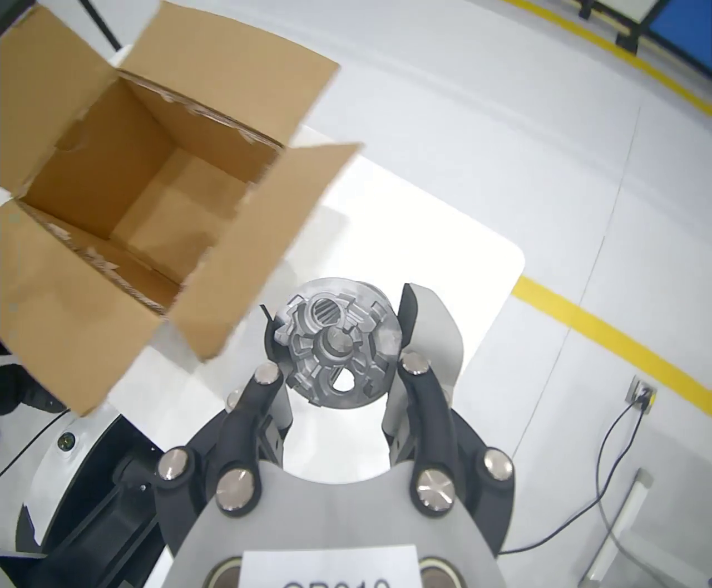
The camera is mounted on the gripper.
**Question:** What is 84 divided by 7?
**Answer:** 12

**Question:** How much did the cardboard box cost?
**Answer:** I can't tell the box's price from the photo.

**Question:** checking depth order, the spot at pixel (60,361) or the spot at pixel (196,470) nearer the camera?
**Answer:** The spot at pixel (196,470)

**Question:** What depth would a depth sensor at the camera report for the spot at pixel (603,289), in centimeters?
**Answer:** ~105.2 cm

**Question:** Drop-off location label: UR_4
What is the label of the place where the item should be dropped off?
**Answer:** The drop-off location label is UR_4.

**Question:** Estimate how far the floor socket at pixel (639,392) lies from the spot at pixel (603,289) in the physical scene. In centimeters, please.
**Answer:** ~40.5 cm

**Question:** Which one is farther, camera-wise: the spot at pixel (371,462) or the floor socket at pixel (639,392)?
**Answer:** The floor socket at pixel (639,392)

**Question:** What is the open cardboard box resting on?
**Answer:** The open cardboard box is on a white table.

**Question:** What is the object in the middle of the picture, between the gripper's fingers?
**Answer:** A round grey metal part

